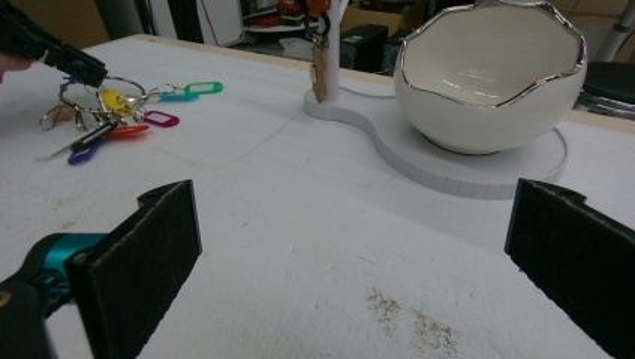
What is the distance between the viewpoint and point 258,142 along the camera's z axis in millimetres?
315

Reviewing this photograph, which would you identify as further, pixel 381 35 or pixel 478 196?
pixel 381 35

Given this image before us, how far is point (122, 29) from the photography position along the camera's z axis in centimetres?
179.4

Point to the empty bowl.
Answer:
(490, 74)

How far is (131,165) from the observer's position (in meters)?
0.289

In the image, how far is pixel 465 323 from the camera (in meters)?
0.171

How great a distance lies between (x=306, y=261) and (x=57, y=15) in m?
1.962

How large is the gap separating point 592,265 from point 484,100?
0.263 metres

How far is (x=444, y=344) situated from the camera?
0.536 ft

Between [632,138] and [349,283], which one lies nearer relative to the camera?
[349,283]

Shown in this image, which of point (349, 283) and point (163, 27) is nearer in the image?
point (349, 283)

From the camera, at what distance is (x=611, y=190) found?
25.2cm

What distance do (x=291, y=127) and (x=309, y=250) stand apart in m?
0.161

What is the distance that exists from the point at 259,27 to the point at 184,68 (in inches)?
87.35

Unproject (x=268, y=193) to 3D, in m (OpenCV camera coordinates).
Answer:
(-0.038, 0.012, 0.256)

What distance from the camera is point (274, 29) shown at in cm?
250.1

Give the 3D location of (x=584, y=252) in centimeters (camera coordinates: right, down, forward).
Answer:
(5.7, 1.6, 6.9)

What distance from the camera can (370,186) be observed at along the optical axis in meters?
0.261
